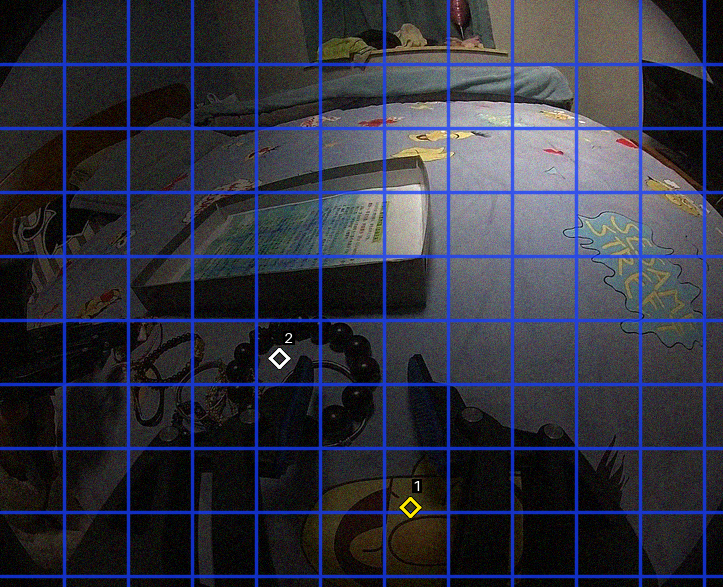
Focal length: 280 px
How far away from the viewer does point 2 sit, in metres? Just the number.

0.161

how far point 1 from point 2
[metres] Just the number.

0.111

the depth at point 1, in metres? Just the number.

0.094

